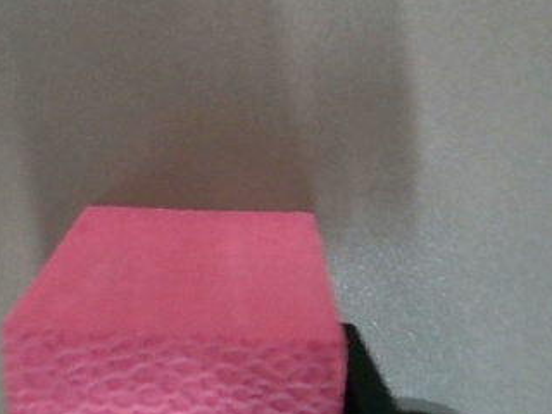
Judging by the wrist camera, the tool tip reaches alignment with the red-pink block by moving up.
From the lens, the red-pink block is about 0.11 m away.
